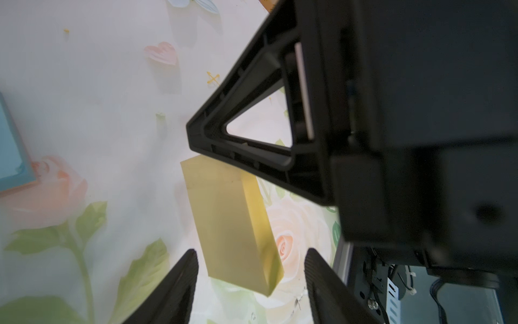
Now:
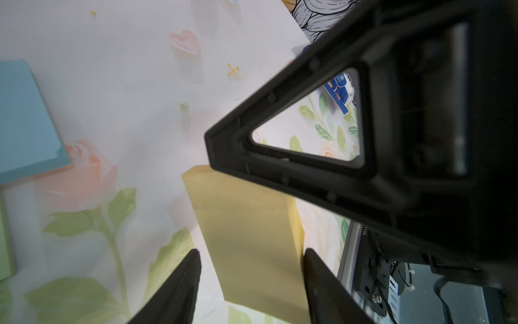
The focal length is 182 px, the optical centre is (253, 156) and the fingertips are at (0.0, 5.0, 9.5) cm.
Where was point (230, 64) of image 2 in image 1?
[210, 72]
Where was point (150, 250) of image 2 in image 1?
[121, 264]
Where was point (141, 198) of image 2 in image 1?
[112, 211]
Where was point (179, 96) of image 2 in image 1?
[154, 106]
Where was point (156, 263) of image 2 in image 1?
[127, 278]
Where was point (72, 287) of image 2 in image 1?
[35, 306]
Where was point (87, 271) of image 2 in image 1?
[51, 289]
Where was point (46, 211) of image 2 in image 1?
[9, 229]
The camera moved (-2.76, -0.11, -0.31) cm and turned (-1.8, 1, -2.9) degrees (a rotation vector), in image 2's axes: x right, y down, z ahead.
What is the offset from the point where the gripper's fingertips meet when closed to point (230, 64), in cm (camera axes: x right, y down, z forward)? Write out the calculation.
Same point in image 1: (210, 72)
Lens distortion: small
Corrected for the turn = (210, 72) rotated by (1.8, -1, 2.9) degrees = (210, 62)
Disparity in x = 210 - 230 = -20 px
Pixels from centre = 210 - 253 = -43 px
Depth = (focal length * move right - pixels from centre * move ahead) / disparity = (182 * (-2.76) - (-43) * (-0.31)) / (-20) = (-502.32 - 13.33) / (-20) = -515.65 / (-20) = 25.8 cm
Right of the camera ~ -3.3 cm
Down from the camera ~ -12.2 cm
From the fingertips = (right, down, depth) - fingertips = (-3.3, -12.2, 25.8) - (0.0, 5.0, 9.5) = (-3.3, -17.2, 16.3) cm
If I closed now, would that point be between the fingertips? no
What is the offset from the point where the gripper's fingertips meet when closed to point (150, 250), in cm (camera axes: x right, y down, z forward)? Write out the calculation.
Same point in image 1: (121, 264)
Lens distortion: small
Corrected for the turn = (121, 264) rotated by (1.8, -1, 2.9) degrees = (113, 251)
Disparity in x = 113 - 150 = -37 px
Pixels from centre = 113 - 253 = -140 px
Depth = (focal length * move right - pixels from centre * move ahead) / disparity = (182 * (-2.76) - (-140) * (-0.31)) / (-37) = (-502.32 - 43.4) / (-37) = -545.72 / (-37) = 14.7 cm
Right of the camera ~ -8.3 cm
Down from the camera ~ 7.1 cm
From the fingertips = (right, down, depth) - fingertips = (-8.3, 7.1, 14.7) - (0.0, 5.0, 9.5) = (-8.3, 2.1, 5.2) cm
If I closed now, would that point be between the fingertips? no
